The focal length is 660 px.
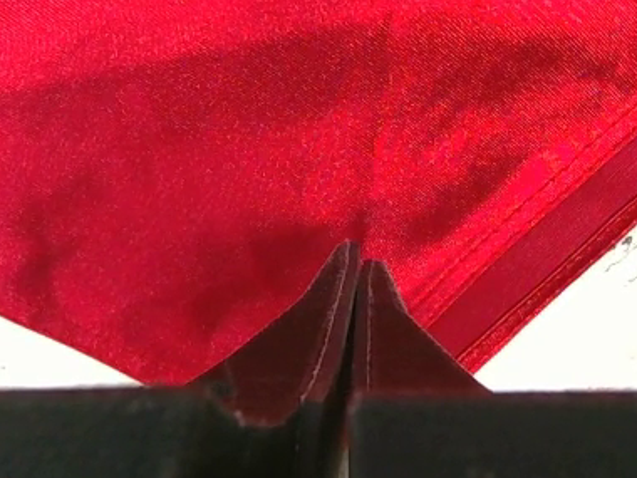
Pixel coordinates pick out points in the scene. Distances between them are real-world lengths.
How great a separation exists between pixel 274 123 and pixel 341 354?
71 mm

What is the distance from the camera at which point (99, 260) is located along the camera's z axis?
0.541 feet

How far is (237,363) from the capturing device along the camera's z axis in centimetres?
8.9

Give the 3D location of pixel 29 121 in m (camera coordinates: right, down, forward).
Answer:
(-0.062, -0.025, 0.146)

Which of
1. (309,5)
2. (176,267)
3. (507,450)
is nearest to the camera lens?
(507,450)

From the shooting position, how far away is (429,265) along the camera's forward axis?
0.168 meters

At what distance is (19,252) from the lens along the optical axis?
161mm

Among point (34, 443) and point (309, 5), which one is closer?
point (34, 443)

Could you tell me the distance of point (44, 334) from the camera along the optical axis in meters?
0.174

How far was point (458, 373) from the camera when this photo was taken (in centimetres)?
8.2

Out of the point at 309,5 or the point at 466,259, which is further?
the point at 466,259

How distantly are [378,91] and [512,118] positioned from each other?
33 mm

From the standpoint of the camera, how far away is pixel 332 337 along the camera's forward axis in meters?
0.096

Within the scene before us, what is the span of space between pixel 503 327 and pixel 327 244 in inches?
2.27

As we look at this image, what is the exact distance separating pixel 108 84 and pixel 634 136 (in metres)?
0.124

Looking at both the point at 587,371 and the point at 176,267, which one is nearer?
the point at 176,267

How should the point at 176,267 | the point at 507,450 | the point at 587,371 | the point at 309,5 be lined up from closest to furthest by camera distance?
the point at 507,450 < the point at 309,5 < the point at 176,267 < the point at 587,371

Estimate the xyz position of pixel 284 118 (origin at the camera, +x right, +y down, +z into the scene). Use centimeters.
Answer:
(-0.8, -2.7, 14.8)

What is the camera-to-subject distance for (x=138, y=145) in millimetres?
150

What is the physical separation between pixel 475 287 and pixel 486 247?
0.012m

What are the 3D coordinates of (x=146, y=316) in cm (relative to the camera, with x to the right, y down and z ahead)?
(-4.3, 1.9, 17.4)

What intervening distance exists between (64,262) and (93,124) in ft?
0.119

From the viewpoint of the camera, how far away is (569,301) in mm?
180
